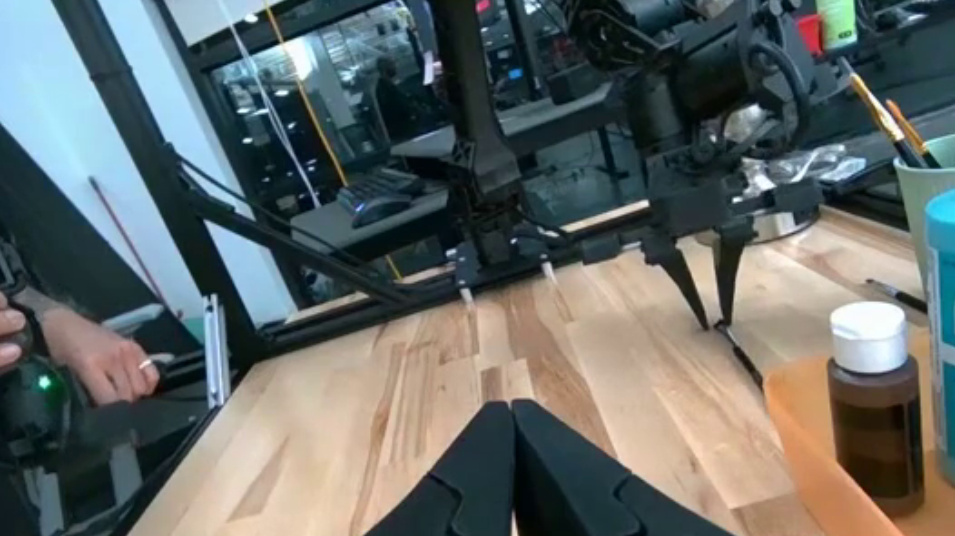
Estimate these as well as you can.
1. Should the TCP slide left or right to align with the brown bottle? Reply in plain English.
With respect to the fingers, the brown bottle is located on the right.
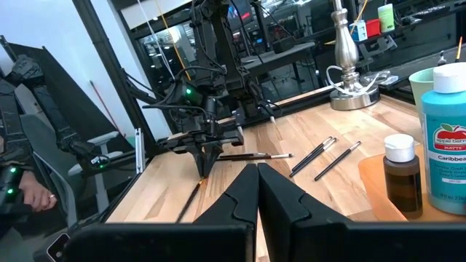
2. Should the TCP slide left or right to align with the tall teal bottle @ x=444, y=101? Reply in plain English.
With respect to the fingers, the tall teal bottle @ x=444, y=101 is located on the right.
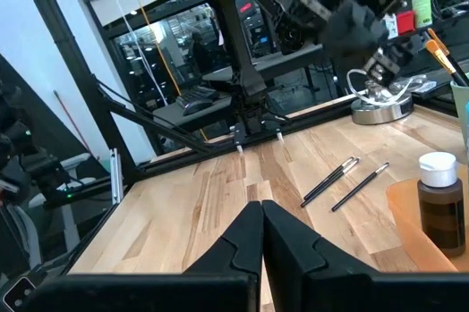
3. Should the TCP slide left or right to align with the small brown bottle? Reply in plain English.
With respect to the fingers, the small brown bottle is located on the right.
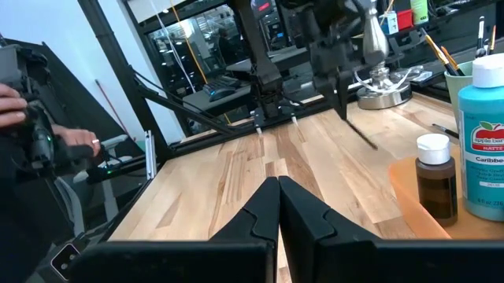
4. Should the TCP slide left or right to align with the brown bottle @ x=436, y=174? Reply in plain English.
With respect to the fingers, the brown bottle @ x=436, y=174 is located on the right.
